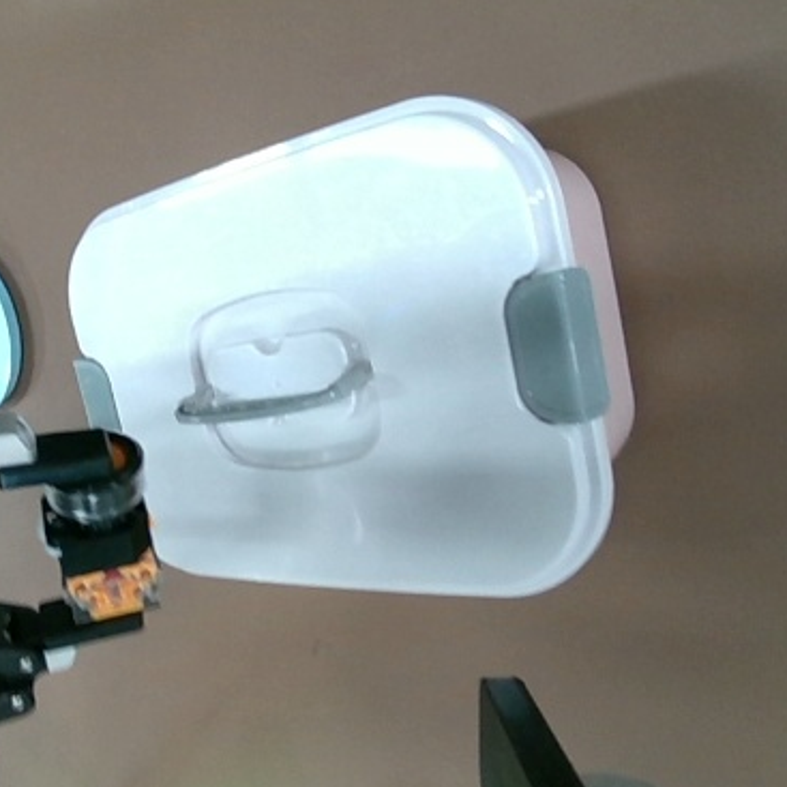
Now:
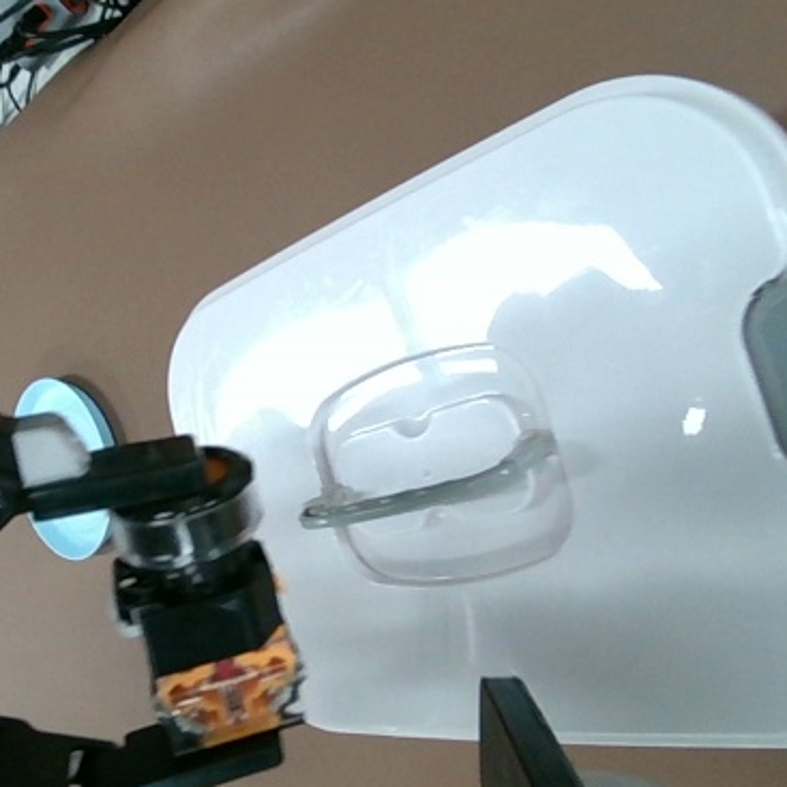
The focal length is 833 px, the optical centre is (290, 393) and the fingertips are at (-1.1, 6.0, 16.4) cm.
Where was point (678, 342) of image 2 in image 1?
[461, 312]
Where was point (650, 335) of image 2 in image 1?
[442, 304]
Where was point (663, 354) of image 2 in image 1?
[450, 319]
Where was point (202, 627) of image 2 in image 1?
[100, 551]
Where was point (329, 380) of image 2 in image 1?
[205, 297]
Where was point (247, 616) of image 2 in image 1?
[129, 544]
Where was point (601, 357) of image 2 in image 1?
[408, 314]
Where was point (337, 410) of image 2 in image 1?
[211, 325]
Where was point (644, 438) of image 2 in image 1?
[433, 377]
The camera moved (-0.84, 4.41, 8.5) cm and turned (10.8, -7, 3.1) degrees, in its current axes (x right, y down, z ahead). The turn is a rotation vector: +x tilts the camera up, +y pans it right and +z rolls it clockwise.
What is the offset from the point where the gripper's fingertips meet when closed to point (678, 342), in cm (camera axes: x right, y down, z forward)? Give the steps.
In image 1: (461, 312)
Lens distortion: small
With the camera's turn undone = (461, 312) rotated by (-10.8, 7, -3.1) degrees = (570, 457)
Parallax in y = 457 - 342 = 115 px
Pixels from centre = 457 - 393 = 64 px
Depth = (focal length * move down - pixels from centre * move ahead) / parallax = (833 * 4.41 - 64 * 8.5) / 115 = (3673.53 - 544) / 115 = 3129.53 / 115 = 27.2 cm
Right of the camera = (x - centre x) * depth / focal length = (678 - 290) * 27.2 / 833 = 12.7 cm
Down from the camera = (y - centre y) * depth / focal length = (342 - 393) * 27.2 / 833 = -1.7 cm
Offset = (right, down, depth) - fingertips = (12.7, -1.7, 27.2) - (-1.1, 6.0, 16.4) = (13.8, -7.7, 10.8) cm
Between the fingers? no
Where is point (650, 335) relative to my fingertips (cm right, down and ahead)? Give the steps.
In image 1: (442, 304)
Lens distortion: small
With the camera's turn undone = (442, 304) rotated by (-10.8, 7, -3.1) degrees = (549, 450)
Parallax in y = 450 - 335 = 115 px
Pixels from centre = 450 - 393 = 57 px
Depth = (focal length * move down - pixels from centre * move ahead) / parallax = (833 * 4.41 - 57 * 8.5) / 115 = (3673.53 - 484.5) / 115 = 3189.03 / 115 = 27.7 cm
Right of the camera = (x - centre x) * depth / focal length = (650 - 290) * 27.7 / 833 = 12.0 cm
Down from the camera = (y - centre y) * depth / focal length = (335 - 393) * 27.7 / 833 = -1.9 cm
Offset = (right, down, depth) - fingertips = (12.0, -1.9, 27.7) - (-1.1, 6.0, 16.4) = (13.1, -7.9, 11.3) cm
Between the fingers? no
